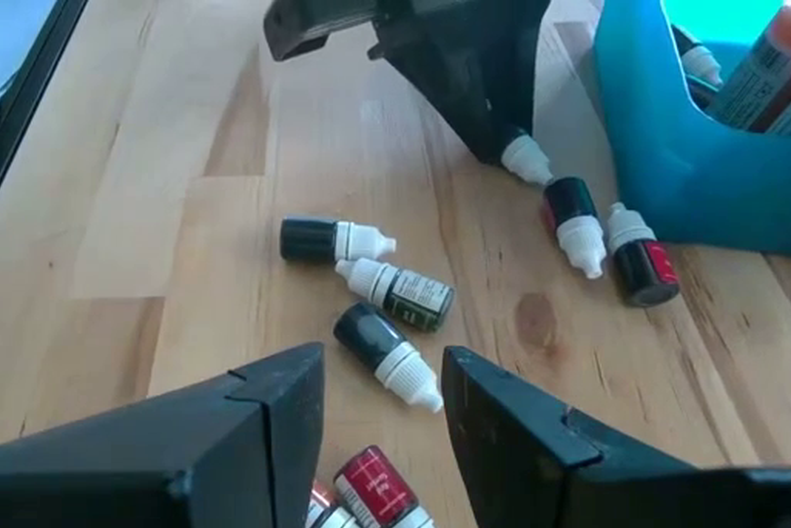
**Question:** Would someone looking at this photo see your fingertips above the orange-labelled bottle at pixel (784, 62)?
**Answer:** No.

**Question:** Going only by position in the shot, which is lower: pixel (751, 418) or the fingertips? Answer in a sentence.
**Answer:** In the shot, pixel (751, 418) appears lower than the fingertips.

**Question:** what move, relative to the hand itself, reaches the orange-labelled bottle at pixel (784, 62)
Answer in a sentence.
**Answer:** From the current fingertip position, the orange-labelled bottle at pixel (784, 62) is reached by moving 6 inches right, 3 inches up and 5 inches forward.

